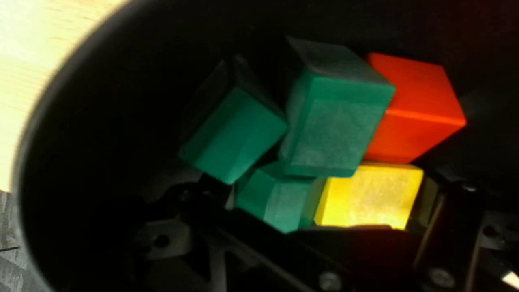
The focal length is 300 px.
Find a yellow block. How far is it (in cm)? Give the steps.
Pixel: (368, 199)
Edges: (323, 192), (415, 197)
Apparent size = sqrt((415 - 323)^2 + (197 - 192)^2) = 92 px
Real size: about 4.4 cm
Depth = focal length * real size / apparent size = 300 * 4.4 / 92 = 14.3 cm
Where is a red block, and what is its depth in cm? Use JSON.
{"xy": [424, 118], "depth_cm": 11.9}
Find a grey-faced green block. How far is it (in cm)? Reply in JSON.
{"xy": [278, 197], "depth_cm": 12.9}
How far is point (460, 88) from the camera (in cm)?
13.8
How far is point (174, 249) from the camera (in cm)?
11.3
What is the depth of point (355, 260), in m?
0.082
